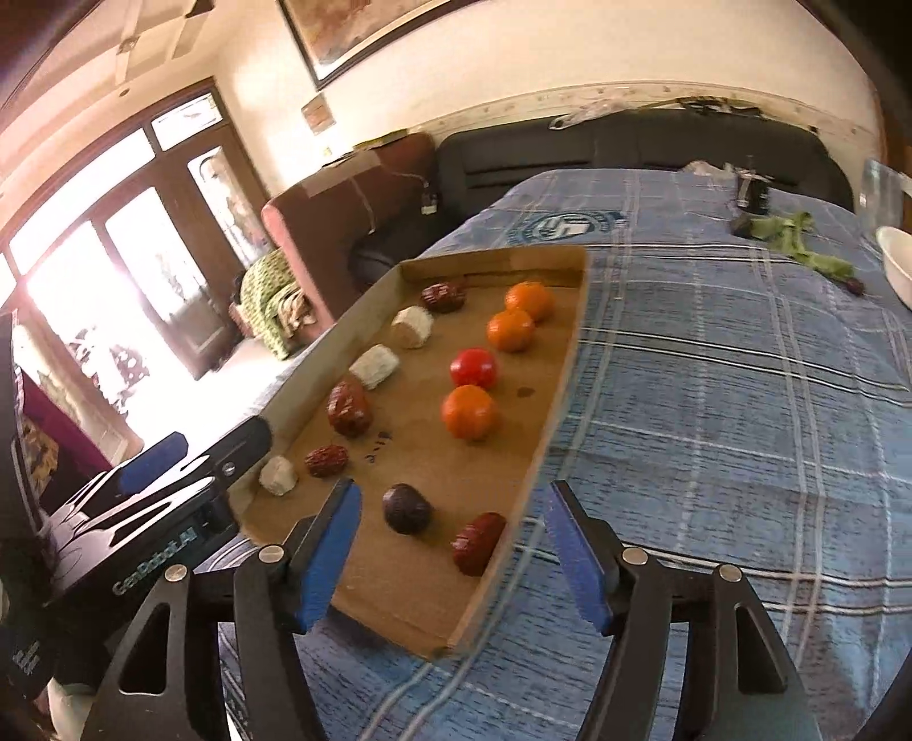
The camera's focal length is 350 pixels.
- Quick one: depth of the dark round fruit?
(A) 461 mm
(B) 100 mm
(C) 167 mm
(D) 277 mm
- (C)
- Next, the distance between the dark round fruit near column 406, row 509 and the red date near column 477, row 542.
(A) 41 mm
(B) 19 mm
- (A)
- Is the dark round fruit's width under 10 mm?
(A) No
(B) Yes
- (A)
